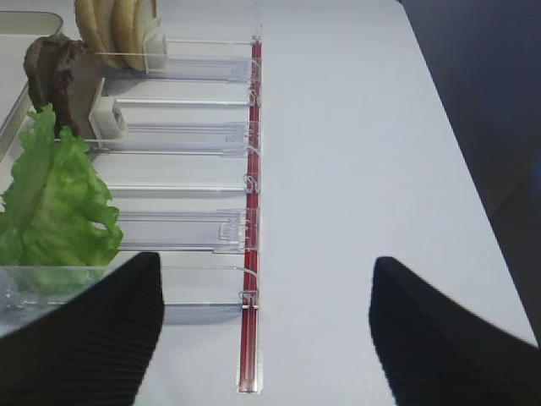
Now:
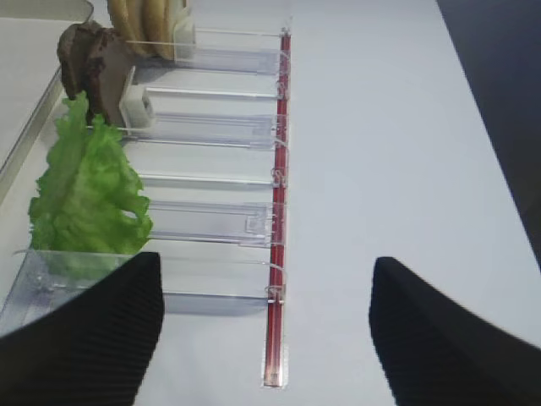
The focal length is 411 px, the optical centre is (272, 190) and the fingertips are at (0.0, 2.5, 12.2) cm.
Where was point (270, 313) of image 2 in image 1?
[244, 318]
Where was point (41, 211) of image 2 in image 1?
[7, 226]
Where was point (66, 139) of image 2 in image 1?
[31, 152]
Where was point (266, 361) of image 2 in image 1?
[241, 367]
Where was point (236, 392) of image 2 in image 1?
[211, 400]
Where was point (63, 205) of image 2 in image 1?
[32, 219]
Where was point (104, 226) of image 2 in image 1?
[74, 239]
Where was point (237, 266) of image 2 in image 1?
[211, 274]
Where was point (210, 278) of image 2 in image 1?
[184, 287]
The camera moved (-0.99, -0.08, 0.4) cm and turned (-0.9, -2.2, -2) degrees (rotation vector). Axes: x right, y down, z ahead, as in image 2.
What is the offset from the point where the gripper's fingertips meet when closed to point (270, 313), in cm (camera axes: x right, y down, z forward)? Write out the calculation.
Same point in image 1: (244, 318)
Lens distortion: small
Without the rotation = (244, 318) rotated by (0.9, 2.2, 2) degrees = (256, 310)
Disparity in x = 256 - 270 = -14 px
Pixels from centre = 256 - 272 = -16 px
Depth = (focal length * move right - pixels from centre * move ahead) / disparity = (411 * (-0.99) - (-16) * 0.4) / (-14) = (-406.89 - (-6.4)) / (-14) = -400.49 / (-14) = 28.6 cm
Right of the camera = (x - centre x) * depth / focal length = (270 - 272) * 28.6 / 411 = -0.1 cm
Down from the camera = (y - centre y) * depth / focal length = (313 - 190) * 28.6 / 411 = 8.6 cm
From the fingertips = (right, down, depth) - fingertips = (-0.1, 8.6, 28.6) - (0.0, 2.5, 12.2) = (-0.1, 6.1, 16.4) cm
Is that point where the fingertips would close? no
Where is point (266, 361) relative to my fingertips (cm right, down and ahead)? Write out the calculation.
Same point in image 1: (241, 367)
Lens distortion: small
Without the rotation = (241, 367) rotated by (0.9, 2.2, 2) degrees = (251, 358)
Disparity in x = 251 - 266 = -15 px
Pixels from centre = 251 - 272 = -21 px
Depth = (focal length * move right - pixels from centre * move ahead) / disparity = (411 * (-0.99) - (-21) * 0.4) / (-15) = (-406.89 - (-8.4)) / (-15) = -398.49 / (-15) = 26.6 cm
Right of the camera = (x - centre x) * depth / focal length = (266 - 272) * 26.6 / 411 = -0.4 cm
Down from the camera = (y - centre y) * depth / focal length = (361 - 190) * 26.6 / 411 = 11.1 cm
From the fingertips = (right, down, depth) - fingertips = (-0.4, 11.1, 26.6) - (0.0, 2.5, 12.2) = (-0.4, 8.6, 14.4) cm
Is that point where the fingertips would close? no
